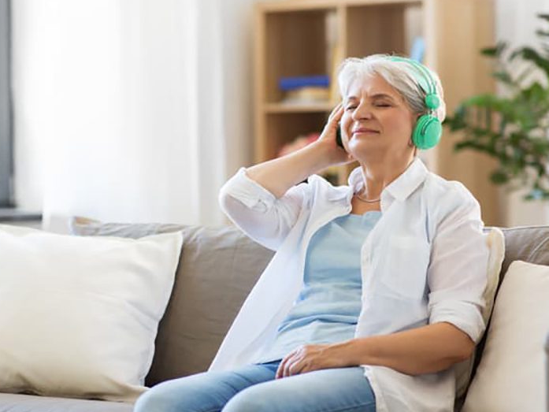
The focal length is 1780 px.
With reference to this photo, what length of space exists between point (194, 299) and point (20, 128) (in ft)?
8.24

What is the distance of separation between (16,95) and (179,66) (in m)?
0.60

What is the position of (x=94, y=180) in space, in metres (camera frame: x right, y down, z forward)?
(-0.62, -0.09, 6.15)

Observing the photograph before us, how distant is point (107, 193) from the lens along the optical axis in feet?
20.2

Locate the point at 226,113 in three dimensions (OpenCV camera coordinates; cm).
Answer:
(-19, -36, 693)

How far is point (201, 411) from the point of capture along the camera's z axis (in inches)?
124

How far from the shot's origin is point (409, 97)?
350 centimetres

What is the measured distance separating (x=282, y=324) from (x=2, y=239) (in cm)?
93

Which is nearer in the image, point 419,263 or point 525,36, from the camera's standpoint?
point 419,263

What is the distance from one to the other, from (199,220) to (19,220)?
657 millimetres

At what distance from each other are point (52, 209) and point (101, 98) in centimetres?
43

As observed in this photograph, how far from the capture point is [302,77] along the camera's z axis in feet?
23.9

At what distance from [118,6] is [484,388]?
318 cm

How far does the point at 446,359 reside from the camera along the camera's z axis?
10.6ft

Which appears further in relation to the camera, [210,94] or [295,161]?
[210,94]

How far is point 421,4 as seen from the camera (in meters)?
6.77

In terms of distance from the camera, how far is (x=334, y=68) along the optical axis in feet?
23.2

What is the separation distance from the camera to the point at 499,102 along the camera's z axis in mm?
6095

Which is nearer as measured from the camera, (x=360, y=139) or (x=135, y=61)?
(x=360, y=139)

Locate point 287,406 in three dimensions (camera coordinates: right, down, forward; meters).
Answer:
(0.02, 0.33, 2.96)

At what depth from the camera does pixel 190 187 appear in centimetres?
639
